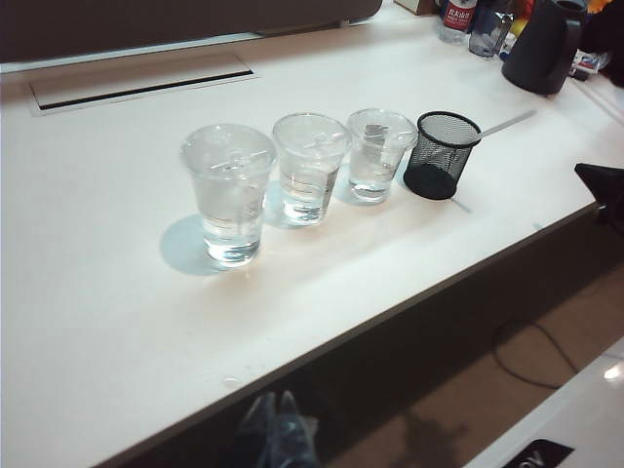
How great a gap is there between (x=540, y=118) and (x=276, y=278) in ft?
2.21

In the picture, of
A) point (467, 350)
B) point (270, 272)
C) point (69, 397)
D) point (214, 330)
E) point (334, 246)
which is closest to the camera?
point (69, 397)

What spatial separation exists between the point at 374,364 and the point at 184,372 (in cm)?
92.4

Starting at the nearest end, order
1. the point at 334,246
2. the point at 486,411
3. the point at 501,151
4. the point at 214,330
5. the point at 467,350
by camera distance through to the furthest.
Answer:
the point at 214,330, the point at 334,246, the point at 501,151, the point at 486,411, the point at 467,350

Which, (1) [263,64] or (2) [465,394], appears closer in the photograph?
(1) [263,64]

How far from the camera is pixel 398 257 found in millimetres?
573

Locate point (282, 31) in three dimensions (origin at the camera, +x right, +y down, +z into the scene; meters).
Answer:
(-0.087, -0.465, 1.016)

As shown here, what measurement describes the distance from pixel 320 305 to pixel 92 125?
1.552 ft

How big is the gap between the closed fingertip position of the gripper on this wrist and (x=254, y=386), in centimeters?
36.8

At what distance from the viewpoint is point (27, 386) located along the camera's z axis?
40.6 centimetres

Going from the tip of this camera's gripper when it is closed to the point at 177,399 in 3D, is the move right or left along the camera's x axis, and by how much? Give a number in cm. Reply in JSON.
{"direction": "left", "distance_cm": 12.3}

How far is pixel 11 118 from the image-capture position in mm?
678

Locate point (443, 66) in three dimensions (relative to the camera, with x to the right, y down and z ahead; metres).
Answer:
(0.278, -0.382, 1.008)

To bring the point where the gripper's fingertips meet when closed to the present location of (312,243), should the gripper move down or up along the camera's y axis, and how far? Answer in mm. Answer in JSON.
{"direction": "up", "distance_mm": 27}

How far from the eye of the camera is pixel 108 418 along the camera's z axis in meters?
0.40

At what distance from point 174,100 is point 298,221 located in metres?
0.36

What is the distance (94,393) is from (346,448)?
2.762 ft

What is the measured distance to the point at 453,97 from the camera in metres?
0.91

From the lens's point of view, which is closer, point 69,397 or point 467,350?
point 69,397

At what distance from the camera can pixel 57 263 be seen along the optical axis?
0.50 metres

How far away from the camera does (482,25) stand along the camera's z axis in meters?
1.06

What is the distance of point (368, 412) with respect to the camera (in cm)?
117.7

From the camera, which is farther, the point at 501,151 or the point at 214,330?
the point at 501,151

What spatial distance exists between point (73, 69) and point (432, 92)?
68.3cm

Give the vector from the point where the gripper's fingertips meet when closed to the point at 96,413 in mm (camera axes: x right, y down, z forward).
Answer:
(-191, 121, 301)

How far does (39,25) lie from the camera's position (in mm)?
737

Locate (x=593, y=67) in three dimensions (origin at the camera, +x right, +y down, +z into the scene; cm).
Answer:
(64.1, -39.3, 104.2)
